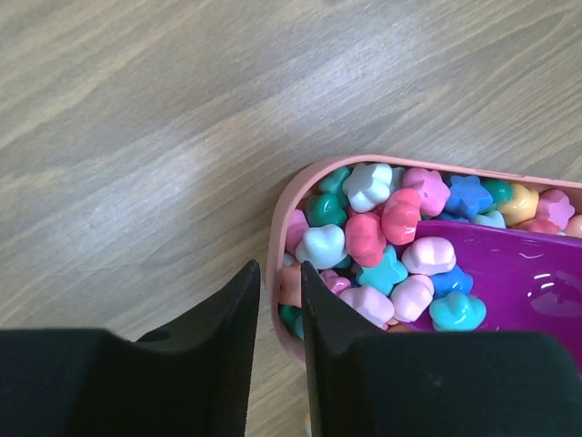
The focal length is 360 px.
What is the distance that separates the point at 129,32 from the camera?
15.8 cm

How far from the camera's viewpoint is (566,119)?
0.674 feet

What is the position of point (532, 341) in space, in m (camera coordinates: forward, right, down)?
(0.034, 0.023, 0.011)

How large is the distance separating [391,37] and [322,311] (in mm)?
151

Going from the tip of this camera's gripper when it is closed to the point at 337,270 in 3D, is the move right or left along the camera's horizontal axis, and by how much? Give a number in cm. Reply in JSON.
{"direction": "right", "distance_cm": 2.7}

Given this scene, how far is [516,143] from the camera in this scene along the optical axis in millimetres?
203

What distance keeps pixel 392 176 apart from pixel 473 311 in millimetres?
68

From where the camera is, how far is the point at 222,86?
0.17 meters

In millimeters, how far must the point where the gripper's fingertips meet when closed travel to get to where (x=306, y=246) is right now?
15

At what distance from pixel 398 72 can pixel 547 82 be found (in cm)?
9.1

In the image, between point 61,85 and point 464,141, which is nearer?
point 61,85

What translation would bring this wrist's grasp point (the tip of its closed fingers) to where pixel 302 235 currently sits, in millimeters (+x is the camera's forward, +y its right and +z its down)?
(7, 10, -13)

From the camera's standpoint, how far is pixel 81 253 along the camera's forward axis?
0.17 meters

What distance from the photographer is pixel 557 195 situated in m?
0.19

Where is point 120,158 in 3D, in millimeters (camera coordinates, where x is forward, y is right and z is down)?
(168, -82, -30)

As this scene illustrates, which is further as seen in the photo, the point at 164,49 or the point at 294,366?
the point at 294,366

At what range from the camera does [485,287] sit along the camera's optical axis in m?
0.17

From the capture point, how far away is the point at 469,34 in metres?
0.18

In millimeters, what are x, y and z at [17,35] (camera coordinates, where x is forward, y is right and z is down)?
(151, -118, -80)

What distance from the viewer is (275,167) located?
18.1 cm

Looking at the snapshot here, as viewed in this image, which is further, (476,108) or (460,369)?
(476,108)

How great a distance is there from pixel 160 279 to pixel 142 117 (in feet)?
0.26

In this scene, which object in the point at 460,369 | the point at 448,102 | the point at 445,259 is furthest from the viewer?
the point at 448,102

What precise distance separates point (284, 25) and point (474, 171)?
11.5 cm

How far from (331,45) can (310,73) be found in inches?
0.66

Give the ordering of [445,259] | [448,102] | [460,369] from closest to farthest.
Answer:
[460,369], [445,259], [448,102]

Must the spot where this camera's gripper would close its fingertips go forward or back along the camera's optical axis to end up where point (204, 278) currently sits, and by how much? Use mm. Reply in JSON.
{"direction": "forward", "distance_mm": 37}
